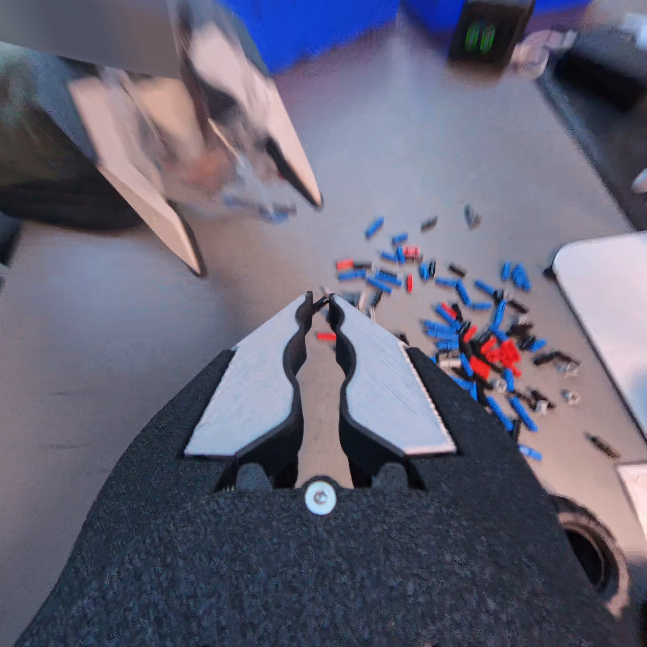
The estimated depth of the spot at pixel (484, 277) from the camera is 23.7 cm.
Of the spot at pixel (44, 222) and the spot at pixel (478, 130), nearest the camera position is the spot at pixel (44, 222).
The spot at pixel (334, 117) is farther from the camera than the spot at pixel (74, 203) by 6.8 cm.
